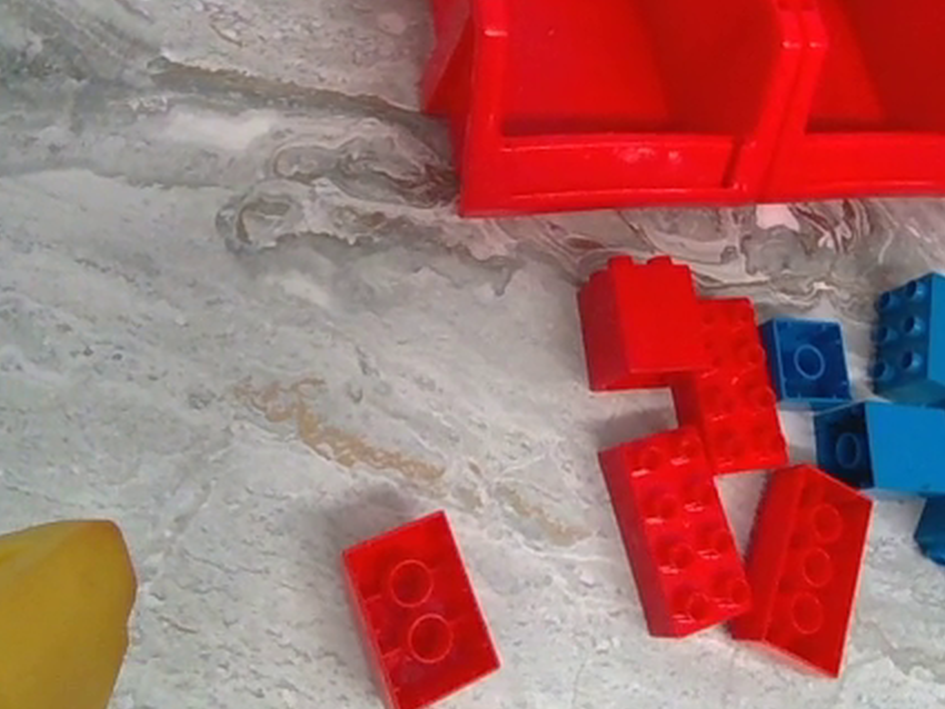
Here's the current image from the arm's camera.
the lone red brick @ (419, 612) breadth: 33 mm.
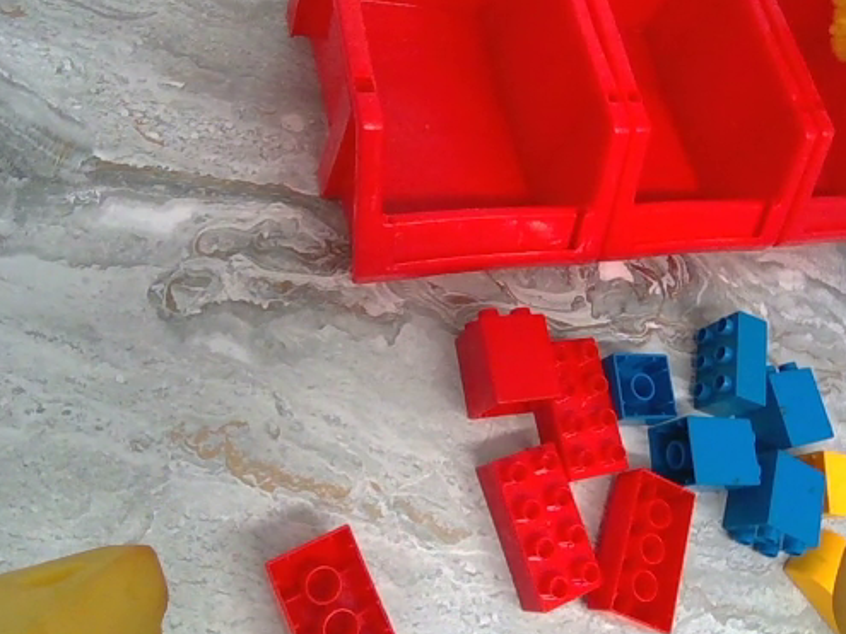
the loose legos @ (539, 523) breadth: 35 mm.
